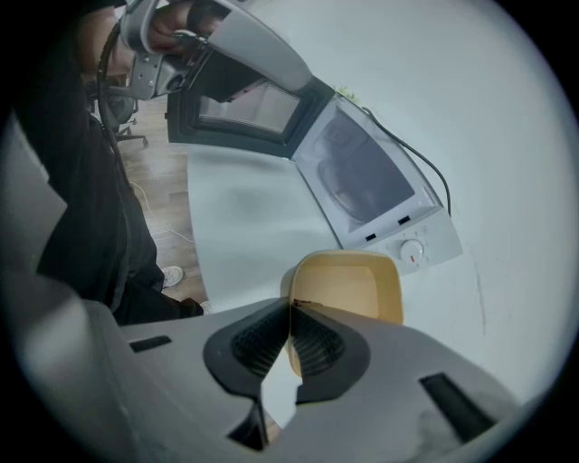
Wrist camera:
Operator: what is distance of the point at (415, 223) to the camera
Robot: 18.9 cm
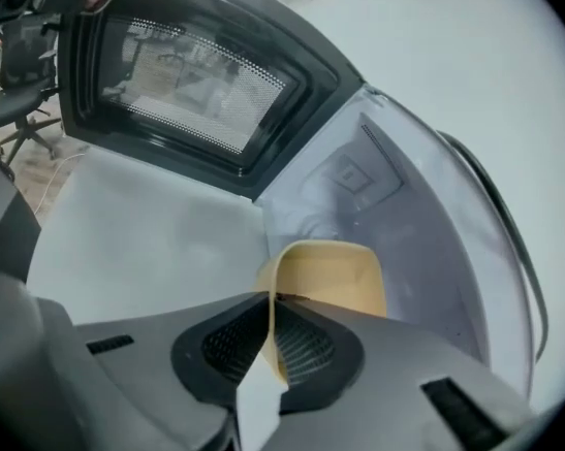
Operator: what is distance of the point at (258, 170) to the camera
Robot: 22.1 cm
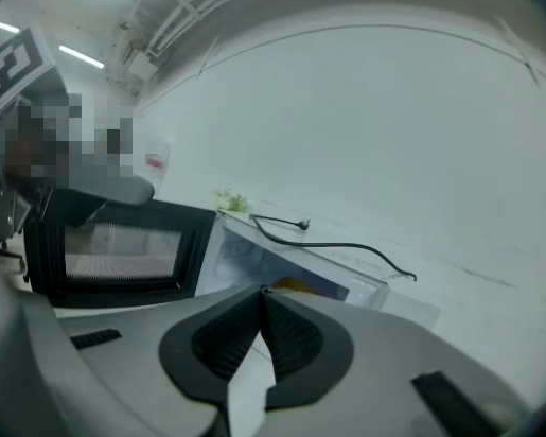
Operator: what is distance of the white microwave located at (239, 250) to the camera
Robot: 49.8 cm
